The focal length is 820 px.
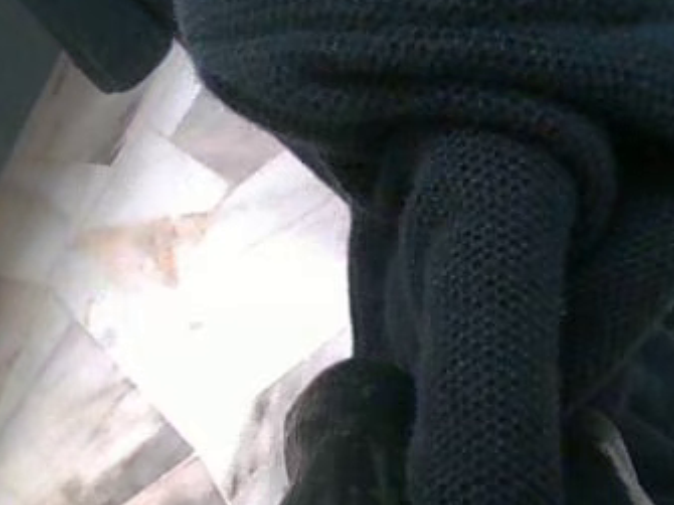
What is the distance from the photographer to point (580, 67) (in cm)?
6.3

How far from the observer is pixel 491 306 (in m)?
0.060

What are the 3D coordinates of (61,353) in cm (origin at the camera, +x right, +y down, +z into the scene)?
(-43.1, 16.0, 129.9)

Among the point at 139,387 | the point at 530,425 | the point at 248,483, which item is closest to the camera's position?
the point at 530,425

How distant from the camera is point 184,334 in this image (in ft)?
3.819

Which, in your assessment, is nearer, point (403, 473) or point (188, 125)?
point (403, 473)

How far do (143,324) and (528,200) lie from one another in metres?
1.199

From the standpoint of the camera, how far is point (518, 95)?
64 millimetres

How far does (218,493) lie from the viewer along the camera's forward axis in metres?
1.018

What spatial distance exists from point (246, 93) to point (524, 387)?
0.036 m

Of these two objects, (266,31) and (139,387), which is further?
(139,387)

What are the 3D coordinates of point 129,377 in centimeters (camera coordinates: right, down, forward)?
(-29.9, 18.3, 119.3)

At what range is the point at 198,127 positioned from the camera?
1.335 metres

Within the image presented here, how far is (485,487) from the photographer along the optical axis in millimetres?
57

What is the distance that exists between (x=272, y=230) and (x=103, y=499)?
17.33 inches

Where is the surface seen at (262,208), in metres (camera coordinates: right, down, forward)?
(-0.103, -0.060, 1.176)

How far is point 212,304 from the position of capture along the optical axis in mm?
1157

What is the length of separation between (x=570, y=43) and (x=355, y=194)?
0.026 metres

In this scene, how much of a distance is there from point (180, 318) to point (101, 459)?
0.228 m

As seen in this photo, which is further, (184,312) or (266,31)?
(184,312)

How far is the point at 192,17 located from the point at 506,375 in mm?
42

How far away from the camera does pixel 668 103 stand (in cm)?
6.4

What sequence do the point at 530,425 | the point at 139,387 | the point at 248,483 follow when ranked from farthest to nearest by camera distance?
1. the point at 139,387
2. the point at 248,483
3. the point at 530,425
